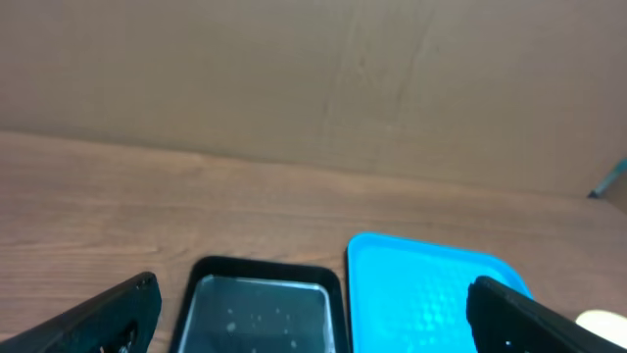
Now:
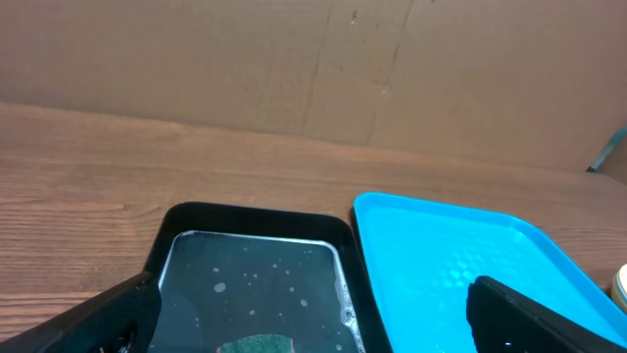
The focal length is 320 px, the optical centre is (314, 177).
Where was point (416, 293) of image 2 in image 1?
[391, 335]
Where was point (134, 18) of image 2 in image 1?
[164, 69]
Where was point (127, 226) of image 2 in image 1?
[161, 268]
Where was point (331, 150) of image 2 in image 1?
[336, 181]
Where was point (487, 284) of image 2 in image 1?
on the gripper
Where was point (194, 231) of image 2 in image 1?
[213, 276]
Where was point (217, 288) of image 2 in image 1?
[228, 327]
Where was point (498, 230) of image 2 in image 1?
[478, 271]
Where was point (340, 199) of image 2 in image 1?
[338, 238]
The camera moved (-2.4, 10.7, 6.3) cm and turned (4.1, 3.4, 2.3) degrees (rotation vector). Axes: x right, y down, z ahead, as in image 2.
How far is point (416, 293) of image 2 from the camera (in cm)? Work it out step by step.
In image 1: (391, 335)
Lens distortion: small
With the camera's turn undone = (391, 335) rotated by (-4.1, -3.4, -2.3) degrees = (381, 359)
Parallax in y = 359 − 293 = 66 px
Pixels from centre = 359 − 177 = 182 px
Depth = (focal length × move down − pixels from centre × move ahead) / parallax = (320 × 10.7 − 182 × 6.3) / 66 = (3424 − 1146.6) / 66 = 2277.4 / 66 = 34.5 cm
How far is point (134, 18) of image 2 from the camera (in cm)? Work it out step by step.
In image 1: (164, 69)
Lens distortion: small
With the camera's turn undone = (164, 69) rotated by (-4.1, -3.4, -2.3) degrees = (140, 98)
Parallax in y = 98 − 18 = 80 px
Pixels from centre = 98 − 177 = -79 px
Depth = (focal length × move down − pixels from centre × move ahead) / parallax = (320 × 10.7 − (-79) × 6.3) / 80 = (3424 − (-497.7)) / 80 = 3921.7 / 80 = 49.0 cm
